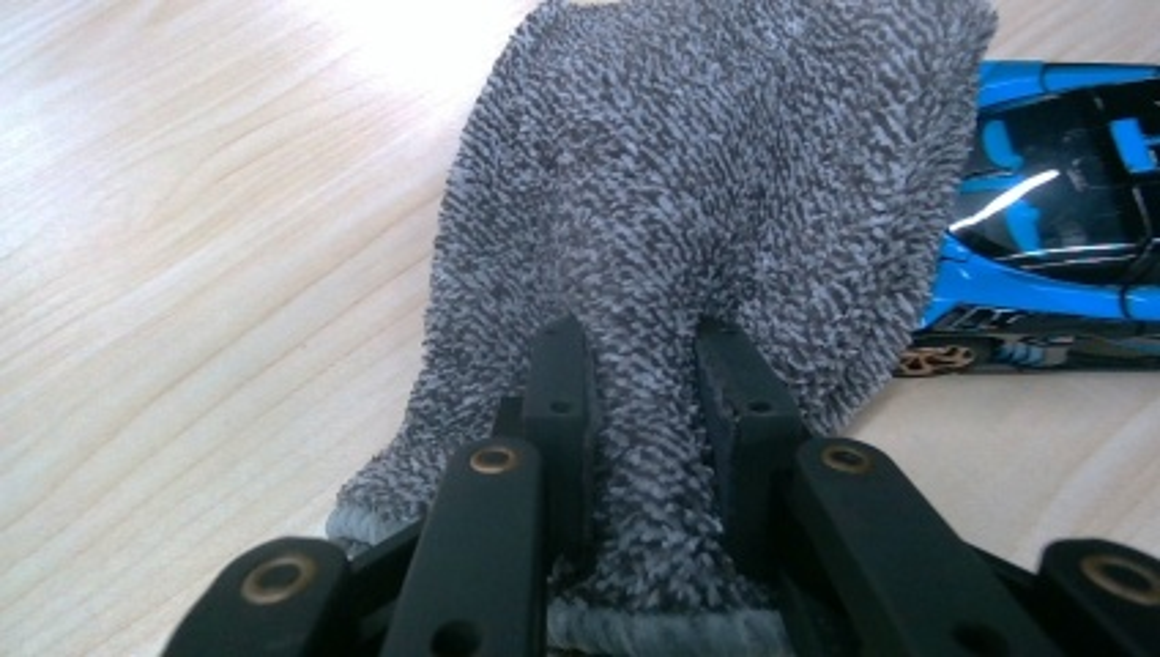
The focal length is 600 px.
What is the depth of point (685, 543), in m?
0.077
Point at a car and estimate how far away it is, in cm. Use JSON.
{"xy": [1051, 206], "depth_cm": 11.2}
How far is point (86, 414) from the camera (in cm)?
13.7
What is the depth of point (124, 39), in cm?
18.4
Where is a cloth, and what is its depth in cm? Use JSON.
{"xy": [712, 206], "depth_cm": 9.7}
